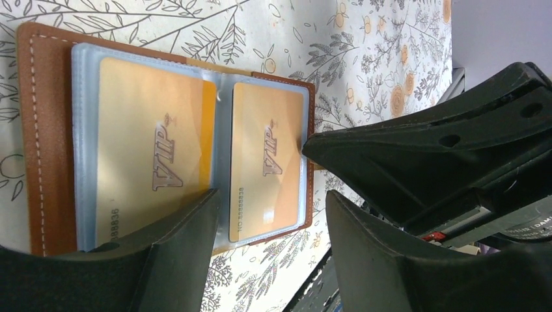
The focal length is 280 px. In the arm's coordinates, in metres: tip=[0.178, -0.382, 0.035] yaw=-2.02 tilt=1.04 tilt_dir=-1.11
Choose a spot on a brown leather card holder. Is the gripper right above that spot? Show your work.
Brown leather card holder: pixel (40, 130)
Going straight down, the gripper lands at: (254, 189)
Gap right in the picture ≈ -0.092 m
Gap up in the picture ≈ 0.034 m
Picture right, in the arm's axes = (cos(yaw), sin(yaw)) = (cos(-2.02), sin(-2.02)) = (-0.434, -0.901)
Picture up, in the arm's axes = (-sin(yaw), cos(yaw)) = (0.901, -0.434)
Move = gap right * picture right + gap up * picture up = -0.092 * (-0.434, -0.901) + 0.034 * (0.901, -0.434) = (0.071, 0.068) m
Goal = tip + move = (0.178, -0.382) + (0.071, 0.068) = (0.249, -0.314) m
Distance to move = sqrt(0.071^2 + 0.068^2) = 0.098 m
Lined up (within 0.02 m)? 0.098 >= 0.02, so no
